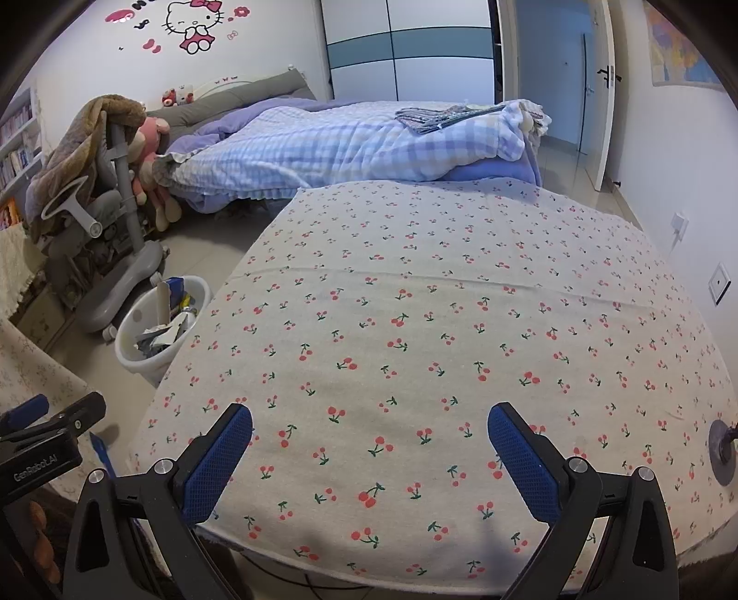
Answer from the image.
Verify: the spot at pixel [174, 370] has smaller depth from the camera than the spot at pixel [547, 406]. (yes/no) no
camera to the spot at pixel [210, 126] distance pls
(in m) 1.100 m
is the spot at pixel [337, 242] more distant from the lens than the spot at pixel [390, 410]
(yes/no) yes
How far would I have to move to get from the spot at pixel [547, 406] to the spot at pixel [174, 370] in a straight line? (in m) 0.362 m
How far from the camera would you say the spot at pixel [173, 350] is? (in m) 0.290 m
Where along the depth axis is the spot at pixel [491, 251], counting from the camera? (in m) 0.326 m
